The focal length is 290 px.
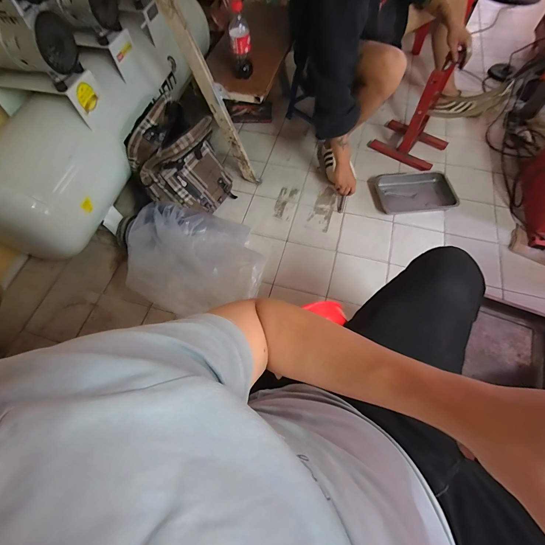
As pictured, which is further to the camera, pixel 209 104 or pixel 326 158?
pixel 326 158

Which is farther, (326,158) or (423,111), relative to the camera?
(326,158)

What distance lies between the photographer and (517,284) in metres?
1.030

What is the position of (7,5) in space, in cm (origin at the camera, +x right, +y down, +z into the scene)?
(-56.0, -56.5, 62.4)

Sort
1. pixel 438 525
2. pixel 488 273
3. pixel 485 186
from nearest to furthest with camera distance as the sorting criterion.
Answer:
pixel 438 525 < pixel 488 273 < pixel 485 186

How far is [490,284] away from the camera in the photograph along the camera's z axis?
1.058 metres

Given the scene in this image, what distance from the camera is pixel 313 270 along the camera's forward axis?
110.5 cm

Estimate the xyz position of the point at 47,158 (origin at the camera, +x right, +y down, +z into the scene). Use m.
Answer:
(-0.574, -0.289, 0.749)

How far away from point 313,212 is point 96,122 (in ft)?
2.617

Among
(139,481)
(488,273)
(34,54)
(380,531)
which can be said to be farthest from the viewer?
(488,273)

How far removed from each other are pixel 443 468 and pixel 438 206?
3.505 ft

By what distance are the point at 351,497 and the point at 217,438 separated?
163mm

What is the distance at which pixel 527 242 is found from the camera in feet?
3.591

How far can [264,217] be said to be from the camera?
1219mm

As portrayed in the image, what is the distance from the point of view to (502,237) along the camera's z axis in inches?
44.20

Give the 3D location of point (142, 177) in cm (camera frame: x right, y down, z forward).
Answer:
(-44.4, -32.3, 100.6)

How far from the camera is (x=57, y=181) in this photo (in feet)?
2.653

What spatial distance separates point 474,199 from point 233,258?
3.354 feet

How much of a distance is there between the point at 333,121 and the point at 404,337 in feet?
2.670

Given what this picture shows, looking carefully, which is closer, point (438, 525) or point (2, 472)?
point (2, 472)

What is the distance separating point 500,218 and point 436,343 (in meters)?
1.037

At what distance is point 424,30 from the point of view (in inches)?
60.65

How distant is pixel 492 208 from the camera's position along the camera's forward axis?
1.173 m
